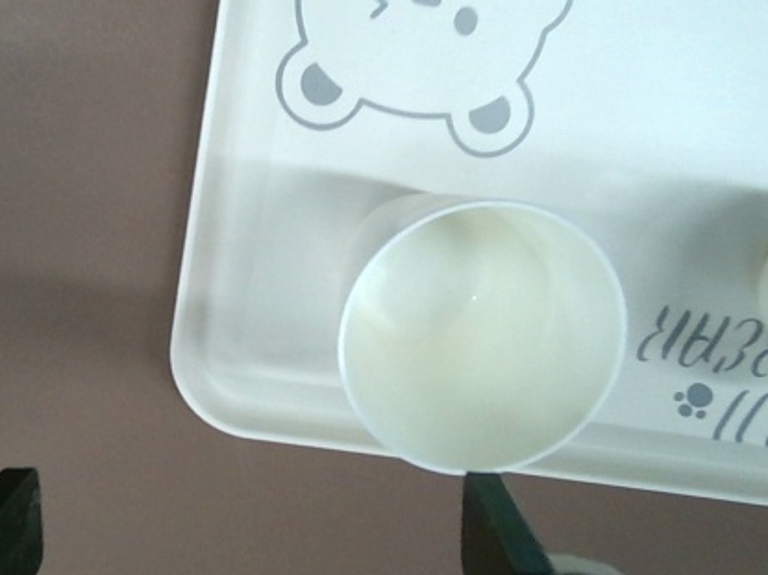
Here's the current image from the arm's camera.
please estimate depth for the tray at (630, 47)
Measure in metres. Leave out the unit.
0.252
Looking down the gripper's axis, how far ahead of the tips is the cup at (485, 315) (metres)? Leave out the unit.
0.106
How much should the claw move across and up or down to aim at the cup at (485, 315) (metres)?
right by 0.081; up by 0.025
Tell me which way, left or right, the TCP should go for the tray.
right
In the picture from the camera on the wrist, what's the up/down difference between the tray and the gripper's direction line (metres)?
up by 0.122
